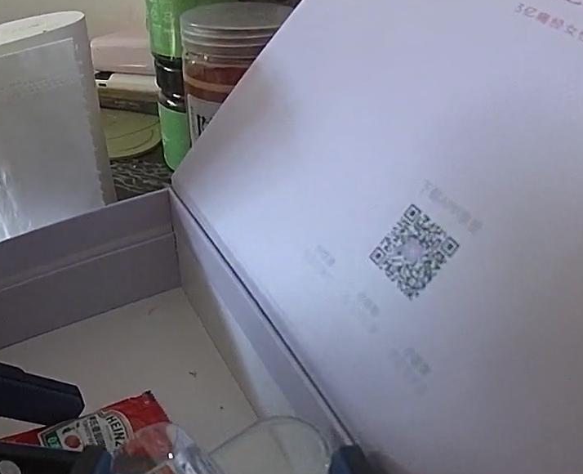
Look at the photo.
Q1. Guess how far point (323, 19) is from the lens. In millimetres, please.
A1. 177mm.

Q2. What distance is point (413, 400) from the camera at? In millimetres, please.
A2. 113mm.

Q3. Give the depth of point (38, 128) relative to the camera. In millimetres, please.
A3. 177mm.

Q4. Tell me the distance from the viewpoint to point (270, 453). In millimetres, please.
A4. 124mm.

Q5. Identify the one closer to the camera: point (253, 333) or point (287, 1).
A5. Point (253, 333).

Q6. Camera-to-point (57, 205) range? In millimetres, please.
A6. 197mm.

